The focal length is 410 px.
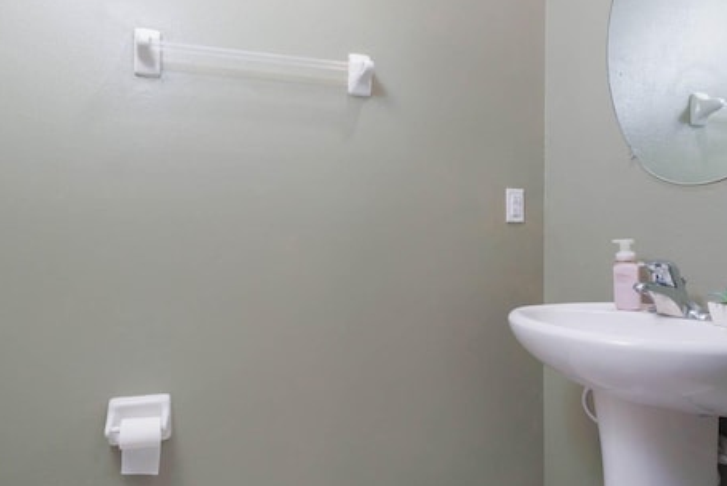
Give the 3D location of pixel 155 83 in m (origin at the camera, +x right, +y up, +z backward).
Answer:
(-0.55, 0.41, -1.02)

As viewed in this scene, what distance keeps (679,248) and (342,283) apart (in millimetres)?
807

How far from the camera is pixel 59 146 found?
95cm

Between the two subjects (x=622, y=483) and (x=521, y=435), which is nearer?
(x=622, y=483)

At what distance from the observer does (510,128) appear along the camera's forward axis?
1.36m

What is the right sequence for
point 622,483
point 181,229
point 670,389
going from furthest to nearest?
point 181,229 > point 622,483 > point 670,389

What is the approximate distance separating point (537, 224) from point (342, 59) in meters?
0.80

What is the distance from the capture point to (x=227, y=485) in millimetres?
1050

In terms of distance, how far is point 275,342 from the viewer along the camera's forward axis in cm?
111

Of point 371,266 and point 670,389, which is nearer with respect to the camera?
point 670,389

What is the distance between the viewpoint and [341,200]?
1180 mm

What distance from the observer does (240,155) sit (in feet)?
3.58

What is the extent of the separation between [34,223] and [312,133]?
0.75 metres

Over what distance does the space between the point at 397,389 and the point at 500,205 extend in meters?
0.66

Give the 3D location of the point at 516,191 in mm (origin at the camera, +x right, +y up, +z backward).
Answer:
(477, 161, -1357)

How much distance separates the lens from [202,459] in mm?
1031

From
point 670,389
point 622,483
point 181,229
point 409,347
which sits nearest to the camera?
point 670,389

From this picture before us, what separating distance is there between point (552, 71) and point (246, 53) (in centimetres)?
96

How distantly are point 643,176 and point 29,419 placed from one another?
1.64 m

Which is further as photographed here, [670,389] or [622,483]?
[622,483]

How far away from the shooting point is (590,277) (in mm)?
1219

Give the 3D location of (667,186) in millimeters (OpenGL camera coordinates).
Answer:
(705, 130, -1040)

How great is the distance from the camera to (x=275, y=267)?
111cm
